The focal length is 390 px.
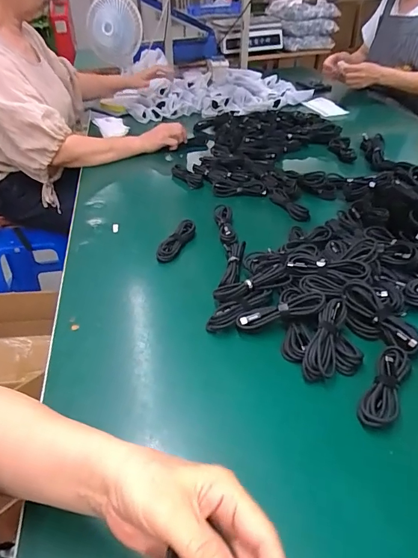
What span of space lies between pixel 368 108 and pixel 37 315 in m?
1.291

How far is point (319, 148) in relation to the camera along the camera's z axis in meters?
1.081

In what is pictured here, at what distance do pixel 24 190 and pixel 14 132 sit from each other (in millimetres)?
214

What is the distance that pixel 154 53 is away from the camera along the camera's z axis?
1.595 metres

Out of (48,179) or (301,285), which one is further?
(48,179)

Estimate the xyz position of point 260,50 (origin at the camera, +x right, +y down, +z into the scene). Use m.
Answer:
(0.241, -1.085, 1.896)

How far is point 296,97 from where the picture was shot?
4.738 feet

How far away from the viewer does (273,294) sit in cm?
57.4

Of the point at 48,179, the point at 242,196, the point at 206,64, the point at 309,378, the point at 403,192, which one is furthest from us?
the point at 206,64

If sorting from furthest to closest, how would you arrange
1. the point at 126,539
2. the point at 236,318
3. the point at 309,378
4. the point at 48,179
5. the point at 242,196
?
the point at 48,179
the point at 242,196
the point at 236,318
the point at 309,378
the point at 126,539

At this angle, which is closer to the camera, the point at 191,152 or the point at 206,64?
the point at 191,152

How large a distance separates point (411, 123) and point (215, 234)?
0.893 meters

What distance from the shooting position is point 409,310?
561mm

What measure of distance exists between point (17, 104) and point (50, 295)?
522 mm

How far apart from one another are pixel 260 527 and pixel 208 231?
2.162ft

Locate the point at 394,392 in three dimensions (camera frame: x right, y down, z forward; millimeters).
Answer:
(198, 122, 443)

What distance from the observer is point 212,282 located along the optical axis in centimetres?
88.0

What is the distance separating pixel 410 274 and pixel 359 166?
475mm

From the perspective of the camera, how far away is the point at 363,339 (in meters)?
0.528

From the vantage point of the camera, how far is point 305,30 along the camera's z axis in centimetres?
182.9

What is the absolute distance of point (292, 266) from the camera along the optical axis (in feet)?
1.883

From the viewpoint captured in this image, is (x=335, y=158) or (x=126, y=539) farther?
(x=335, y=158)

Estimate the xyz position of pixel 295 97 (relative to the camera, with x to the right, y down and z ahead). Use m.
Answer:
(0.304, -0.652, 1.441)
